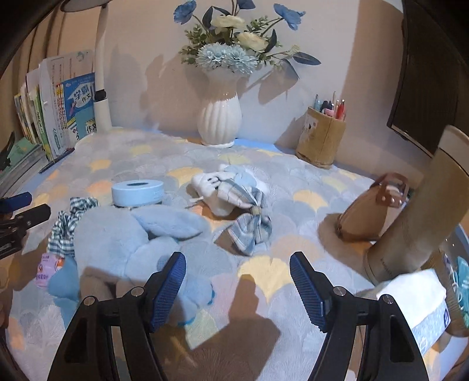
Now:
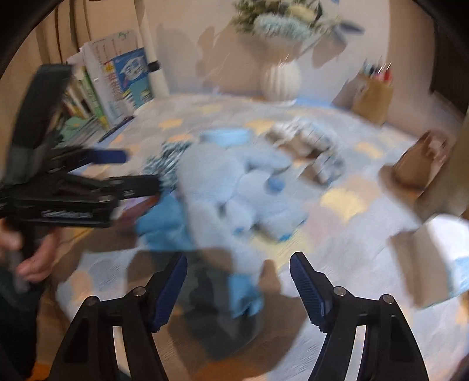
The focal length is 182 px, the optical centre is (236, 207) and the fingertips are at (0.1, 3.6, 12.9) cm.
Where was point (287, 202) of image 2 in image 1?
[192, 278]
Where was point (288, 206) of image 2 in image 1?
[193, 283]
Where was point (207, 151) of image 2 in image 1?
[98, 221]
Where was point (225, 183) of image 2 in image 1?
[115, 260]
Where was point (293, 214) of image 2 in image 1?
[199, 293]
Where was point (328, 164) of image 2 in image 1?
[251, 226]
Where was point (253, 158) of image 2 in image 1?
[154, 226]
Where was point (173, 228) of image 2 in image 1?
[74, 299]
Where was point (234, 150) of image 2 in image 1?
[136, 213]
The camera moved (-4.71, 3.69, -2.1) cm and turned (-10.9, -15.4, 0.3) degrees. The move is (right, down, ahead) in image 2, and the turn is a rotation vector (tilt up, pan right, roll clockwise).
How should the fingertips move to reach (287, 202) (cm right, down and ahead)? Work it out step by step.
Same point in image 1: (192, 278)
Lens distortion: too large to triangulate
Depth ≈ 15.7 cm
Right of the camera ≈ 4.6 cm
Down from the camera ≈ -0.5 cm
Offset = (right, down, depth) - fingertips = (4.6, -0.5, 15.7) - (0.1, 3.6, 12.9) = (4.5, -4.1, 2.8) cm
Between the fingers? no
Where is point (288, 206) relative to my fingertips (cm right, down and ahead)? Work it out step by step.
Same point in image 1: (193, 283)
Lens distortion: too large to triangulate
Depth ≈ 15.7 cm
Right of the camera = (x - centre x) · depth / focal length = (288 - 236) · 15.7 / 182 = 4.5 cm
Down from the camera = (y - centre y) · depth / focal length = (206 - 207) · 15.7 / 182 = -0.1 cm
Offset = (right, down, depth) - fingertips = (4.5, -0.1, 15.7) - (0.1, 3.6, 12.9) = (4.4, -3.7, 2.8) cm
Between the fingers? no
